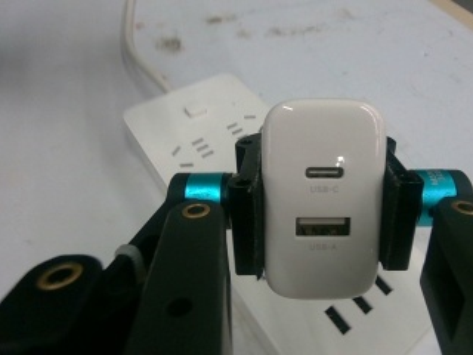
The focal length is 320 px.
[request] Scanning the image like a line of Arabic text, which would you come to first, the white power strip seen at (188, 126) or the white charger? Answer in JSON.
[reply] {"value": "the white charger"}
[request] If the white charger is dragged toward the white power strip, which side of the white charger trails, right or left? Answer in JSON.
[reply] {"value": "right"}
